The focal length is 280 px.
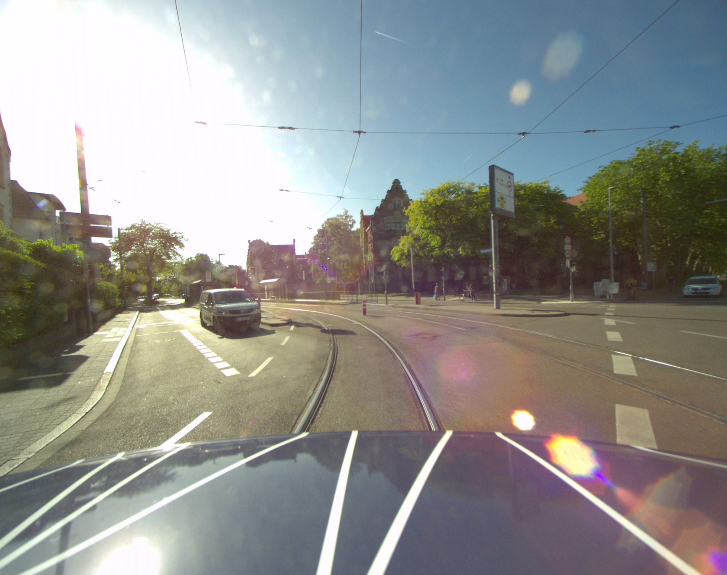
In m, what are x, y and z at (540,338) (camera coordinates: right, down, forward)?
(5.34, 1.53, 8.57)

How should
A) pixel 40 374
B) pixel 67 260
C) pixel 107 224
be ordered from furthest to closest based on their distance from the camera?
pixel 107 224
pixel 67 260
pixel 40 374

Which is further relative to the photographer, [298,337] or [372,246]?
[372,246]

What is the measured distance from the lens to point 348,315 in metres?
17.3

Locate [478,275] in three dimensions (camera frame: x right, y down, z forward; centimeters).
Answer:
(2179, -212, 5385)

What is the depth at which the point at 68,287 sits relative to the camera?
9776 millimetres

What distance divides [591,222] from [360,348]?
43.1 metres

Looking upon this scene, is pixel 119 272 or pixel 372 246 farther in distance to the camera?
pixel 372 246

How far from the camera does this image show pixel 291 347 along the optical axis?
818cm

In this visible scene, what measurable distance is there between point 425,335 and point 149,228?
63.5 metres

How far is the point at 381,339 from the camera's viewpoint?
30.3 feet

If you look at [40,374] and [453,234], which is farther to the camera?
[453,234]

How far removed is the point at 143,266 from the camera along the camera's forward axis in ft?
212

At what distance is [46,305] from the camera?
23.5 ft

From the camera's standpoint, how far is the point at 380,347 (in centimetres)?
825

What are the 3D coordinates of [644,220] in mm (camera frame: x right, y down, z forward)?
(30623, -7246, 31514)

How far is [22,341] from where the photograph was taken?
18.9ft

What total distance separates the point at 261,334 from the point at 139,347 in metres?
4.02

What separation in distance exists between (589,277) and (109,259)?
71.2 metres

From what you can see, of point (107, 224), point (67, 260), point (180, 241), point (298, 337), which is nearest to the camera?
point (298, 337)

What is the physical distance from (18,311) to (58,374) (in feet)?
5.01

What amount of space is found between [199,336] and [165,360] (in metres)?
4.10

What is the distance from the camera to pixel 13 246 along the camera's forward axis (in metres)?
7.59
